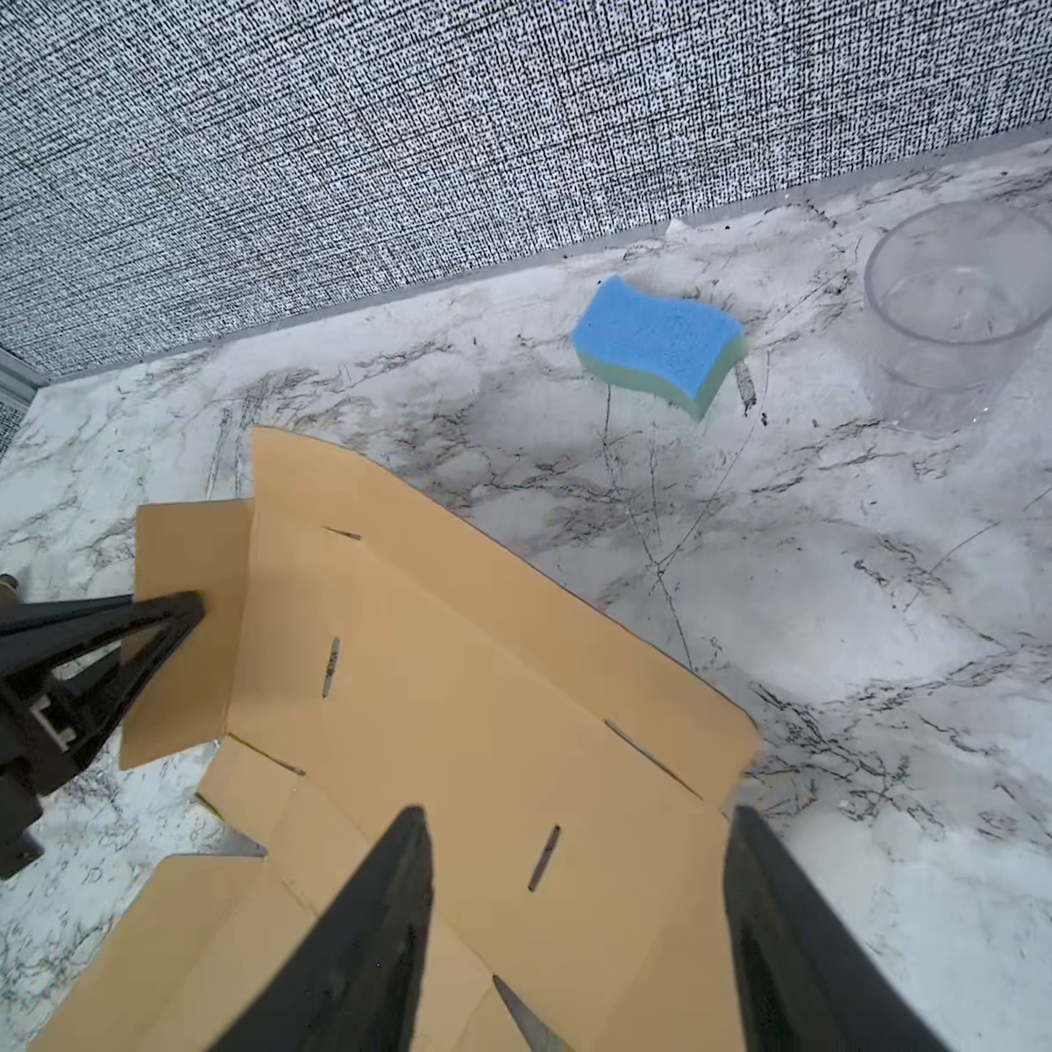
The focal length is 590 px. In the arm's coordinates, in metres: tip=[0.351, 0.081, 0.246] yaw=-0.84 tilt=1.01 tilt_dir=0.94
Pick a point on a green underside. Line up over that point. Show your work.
Green underside: at (643, 381)
Going straight down, the gripper lands at: (704, 850)
Error right in the image ≈ -0.019 m
Error up in the image ≈ 0.264 m
Image right, in the arm's axes = (cos(yaw), sin(yaw)) = (cos(-0.84), sin(-0.84)) = (0.667, -0.745)
Image up, in the arm's axes = (-sin(yaw), cos(yaw)) = (0.745, 0.667)
Move = error right × image right + error up × image up = -0.019 × (0.667, -0.745) + 0.264 × (0.745, 0.667) = (0.184, 0.190) m
Target = tip + move = (0.351, 0.081) + (0.184, 0.190) = (0.535, 0.271) m
Distance to move = √(0.184² + 0.190²) = 0.264 m
Already lined up (within 0.02 m)? 0.264 ≥ 0.02, so no
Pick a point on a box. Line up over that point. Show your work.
Box: at (391, 670)
Going straight down, the gripper lands at: (704, 850)
Error right in the image ≈ -0.147 m
Error up in the image ≈ 0.077 m
Image right, in the arm's axes = (cos(yaw), sin(yaw)) = (cos(-0.84), sin(-0.84)) = (0.667, -0.745)
Image up, in the arm's axes = (-sin(yaw), cos(yaw)) = (0.745, 0.667)
Move = error right × image right + error up × image up = -0.147 × (0.667, -0.745) + 0.077 × (0.745, 0.667) = (-0.041, 0.161) m
Target = tip + move = (0.351, 0.081) + (-0.041, 0.161) = (0.310, 0.242) m
Distance to move = √((-0.041)² + 0.161²) = 0.166 m
Already lined up (within 0.02 m)? 0.166 ≥ 0.02, so no
